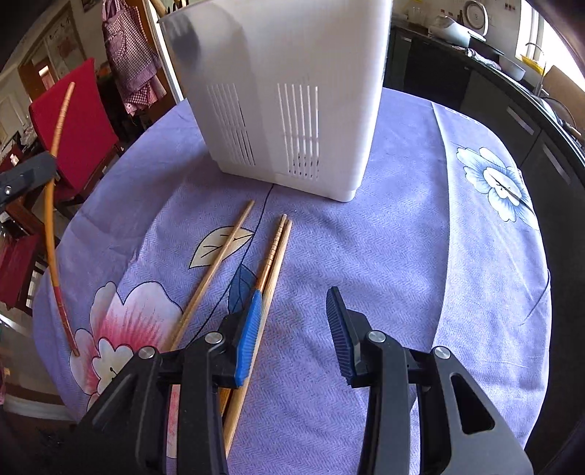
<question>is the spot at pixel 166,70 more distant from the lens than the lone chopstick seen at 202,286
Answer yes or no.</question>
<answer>Yes.</answer>
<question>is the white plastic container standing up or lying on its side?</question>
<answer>it's standing up on the table.</answer>
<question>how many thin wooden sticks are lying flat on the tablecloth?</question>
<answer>three sticks</answer>
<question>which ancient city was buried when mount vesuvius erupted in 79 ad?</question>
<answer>pompeii</answer>
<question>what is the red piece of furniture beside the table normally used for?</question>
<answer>it's a chair, so it's for sitting on.</answer>
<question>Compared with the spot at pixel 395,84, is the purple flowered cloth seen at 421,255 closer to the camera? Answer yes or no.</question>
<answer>Yes.</answer>
